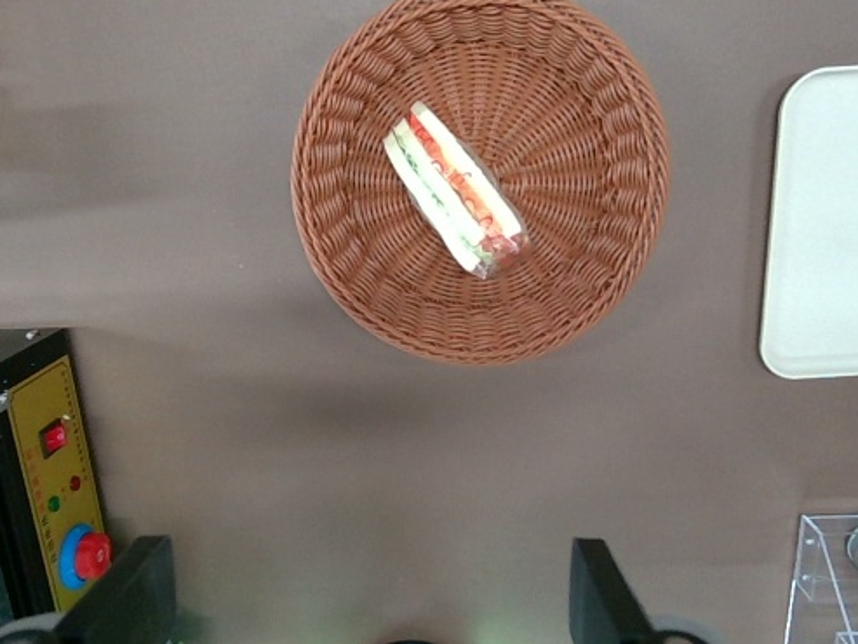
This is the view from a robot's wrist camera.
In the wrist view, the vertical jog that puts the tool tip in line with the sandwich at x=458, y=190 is 10 cm up.
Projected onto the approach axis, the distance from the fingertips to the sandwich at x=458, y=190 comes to 34 cm.
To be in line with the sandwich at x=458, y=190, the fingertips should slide 4 cm to the right.
